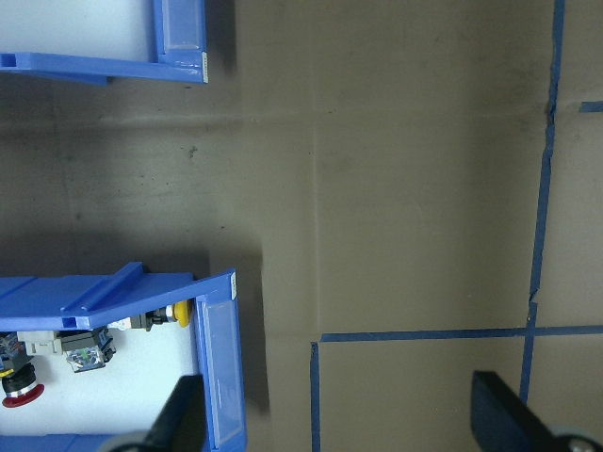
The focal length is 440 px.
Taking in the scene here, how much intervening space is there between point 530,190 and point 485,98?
106mm

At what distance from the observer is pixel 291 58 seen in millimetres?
417

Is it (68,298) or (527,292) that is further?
(527,292)

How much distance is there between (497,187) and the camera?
0.444 metres

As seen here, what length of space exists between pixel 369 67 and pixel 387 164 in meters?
0.095

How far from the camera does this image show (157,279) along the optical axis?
448 millimetres

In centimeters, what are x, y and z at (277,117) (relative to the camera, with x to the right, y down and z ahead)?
(-2.8, -10.7, 42.9)

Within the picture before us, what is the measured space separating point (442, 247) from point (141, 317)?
311 millimetres

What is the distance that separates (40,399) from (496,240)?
54.1 centimetres

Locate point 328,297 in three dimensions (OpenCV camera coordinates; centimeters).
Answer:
(2.5, 7.8, 47.3)

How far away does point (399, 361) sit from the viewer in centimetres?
49.0

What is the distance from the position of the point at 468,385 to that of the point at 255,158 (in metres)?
0.349

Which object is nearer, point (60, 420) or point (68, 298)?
point (68, 298)

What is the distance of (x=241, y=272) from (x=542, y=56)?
36.7cm

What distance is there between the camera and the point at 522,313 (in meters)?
0.476

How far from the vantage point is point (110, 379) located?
19.48 inches

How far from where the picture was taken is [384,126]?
1.413ft

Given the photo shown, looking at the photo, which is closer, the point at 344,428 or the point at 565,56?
the point at 565,56

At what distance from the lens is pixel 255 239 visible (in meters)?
0.458

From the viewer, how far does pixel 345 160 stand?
43.9 centimetres

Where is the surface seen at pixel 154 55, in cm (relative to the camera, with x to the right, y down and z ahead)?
(-14.4, -16.3, 41.7)
